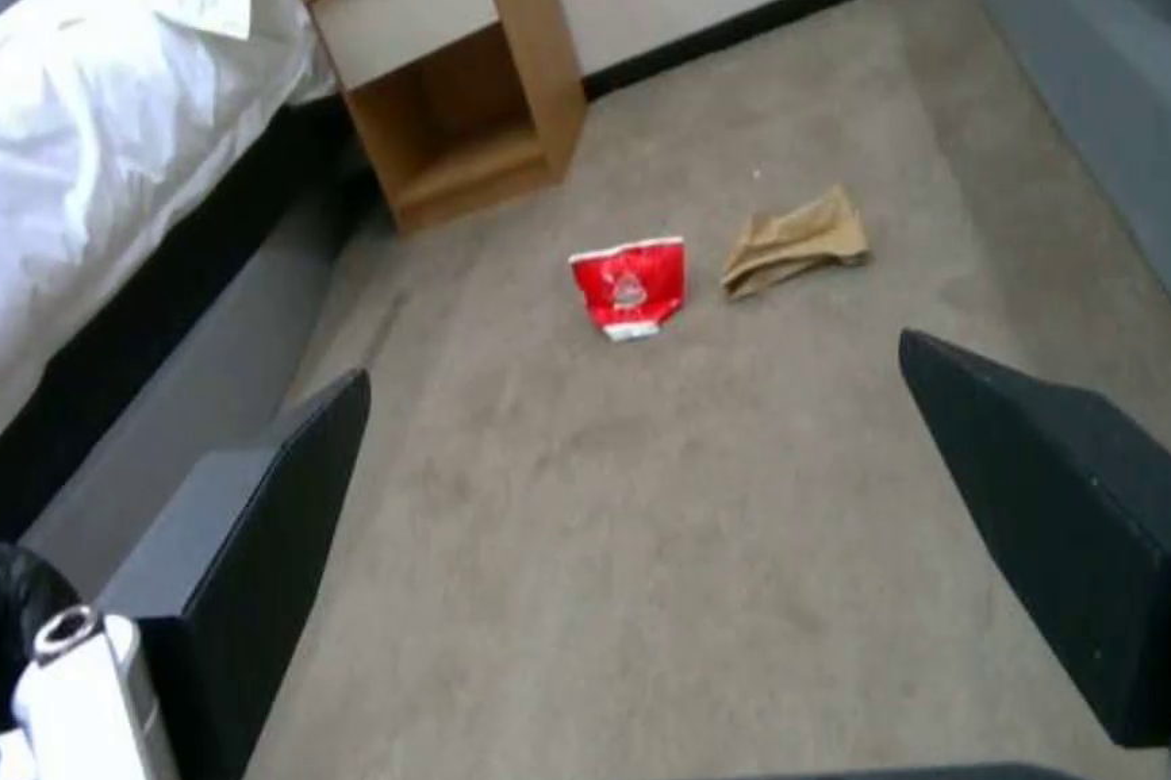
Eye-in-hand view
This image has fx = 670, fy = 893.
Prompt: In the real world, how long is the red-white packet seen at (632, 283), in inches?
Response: 6

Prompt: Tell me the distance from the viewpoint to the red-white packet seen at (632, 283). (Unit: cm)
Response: 92

